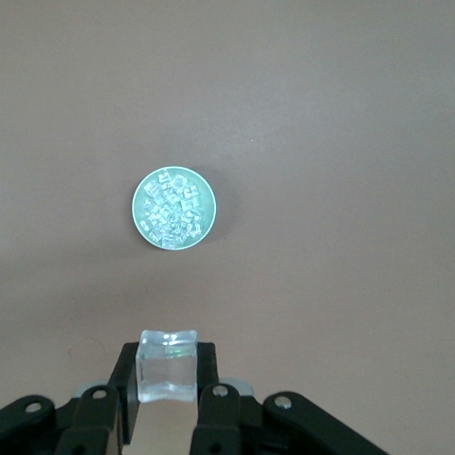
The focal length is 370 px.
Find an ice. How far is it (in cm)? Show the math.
Location: (166, 355)
Edges: (166, 333), (166, 398)
Span in pixels = 398 − 333 = 65 px
Actual span ≈ 2.6 cm
Depth = focal length × actual span ÷ span in pixels = 370 × 2.6 ÷ 65 = 14.8 cm
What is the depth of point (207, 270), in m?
0.65
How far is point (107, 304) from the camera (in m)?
0.66
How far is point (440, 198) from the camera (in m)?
0.64
